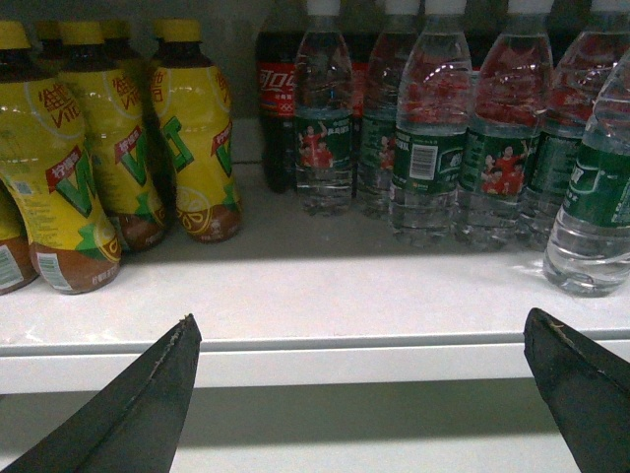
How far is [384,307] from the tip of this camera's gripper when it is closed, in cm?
23.2

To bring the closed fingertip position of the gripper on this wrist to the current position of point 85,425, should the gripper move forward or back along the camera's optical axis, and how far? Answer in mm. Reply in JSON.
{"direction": "back", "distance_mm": 34}

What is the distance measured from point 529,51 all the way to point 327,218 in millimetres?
252

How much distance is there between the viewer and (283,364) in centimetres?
28.9

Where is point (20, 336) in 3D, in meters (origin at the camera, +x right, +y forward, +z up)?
(-0.225, 0.296, -0.067)

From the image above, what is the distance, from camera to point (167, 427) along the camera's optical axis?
8.3 centimetres

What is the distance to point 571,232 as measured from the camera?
316 millimetres

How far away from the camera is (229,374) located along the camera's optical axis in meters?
0.29

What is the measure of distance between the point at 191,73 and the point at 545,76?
0.29m

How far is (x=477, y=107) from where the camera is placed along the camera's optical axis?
1.127ft

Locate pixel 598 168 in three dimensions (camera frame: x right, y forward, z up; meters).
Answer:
(0.198, 0.286, 0.056)

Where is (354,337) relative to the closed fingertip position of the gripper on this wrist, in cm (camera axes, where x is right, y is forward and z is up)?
(1.5, 19.8, -4.6)

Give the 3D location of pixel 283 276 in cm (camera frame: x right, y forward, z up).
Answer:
(-3.7, 36.7, -2.8)

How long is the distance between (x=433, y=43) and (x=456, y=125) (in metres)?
0.07

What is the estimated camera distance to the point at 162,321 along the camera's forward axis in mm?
313

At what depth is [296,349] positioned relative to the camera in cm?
29.7

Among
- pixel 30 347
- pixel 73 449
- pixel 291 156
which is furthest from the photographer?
pixel 291 156

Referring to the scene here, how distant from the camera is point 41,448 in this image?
0.06 m

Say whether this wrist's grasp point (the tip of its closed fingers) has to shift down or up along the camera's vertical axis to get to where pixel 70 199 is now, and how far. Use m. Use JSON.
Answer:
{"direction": "up", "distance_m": 0.058}

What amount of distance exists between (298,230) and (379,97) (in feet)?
0.53

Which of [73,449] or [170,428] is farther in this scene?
[170,428]

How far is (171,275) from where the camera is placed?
365 millimetres

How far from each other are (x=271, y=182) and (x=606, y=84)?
1.181 ft

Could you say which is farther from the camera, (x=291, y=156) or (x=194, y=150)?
(x=291, y=156)

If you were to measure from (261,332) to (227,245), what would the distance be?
139mm

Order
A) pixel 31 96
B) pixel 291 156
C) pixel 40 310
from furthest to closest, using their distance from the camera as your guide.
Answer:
1. pixel 291 156
2. pixel 40 310
3. pixel 31 96

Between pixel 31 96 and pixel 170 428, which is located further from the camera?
pixel 31 96
